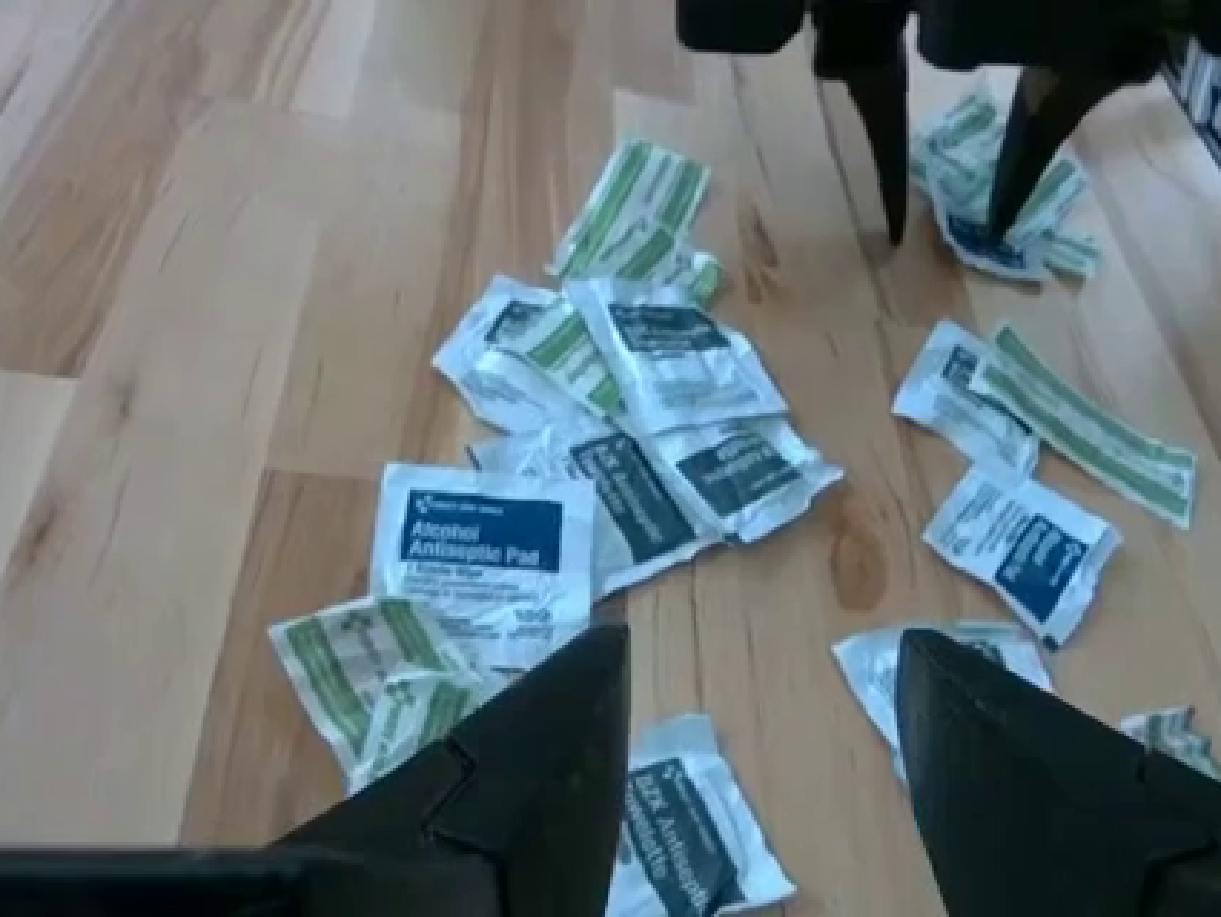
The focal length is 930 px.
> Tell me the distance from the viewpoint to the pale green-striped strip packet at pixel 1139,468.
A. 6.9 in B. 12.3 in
B. 12.3 in
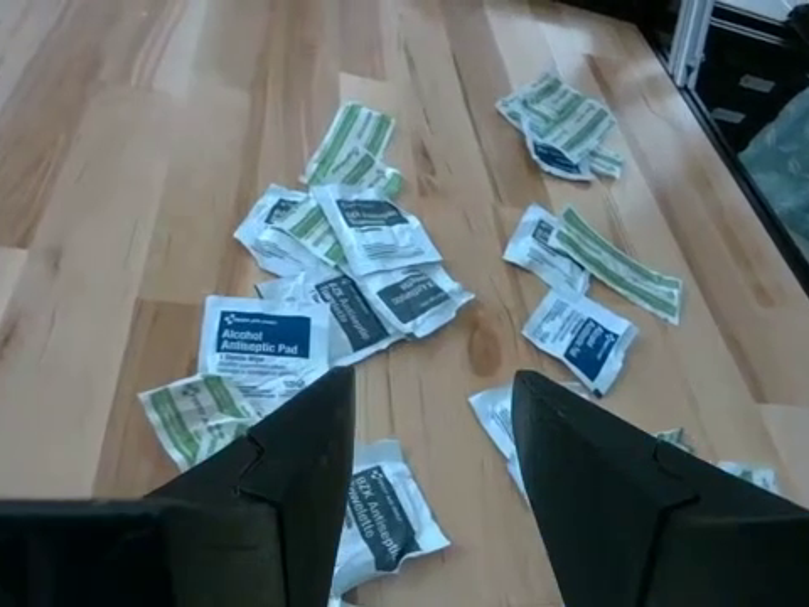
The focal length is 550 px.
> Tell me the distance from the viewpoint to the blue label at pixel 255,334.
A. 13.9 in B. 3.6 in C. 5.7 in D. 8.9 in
D. 8.9 in
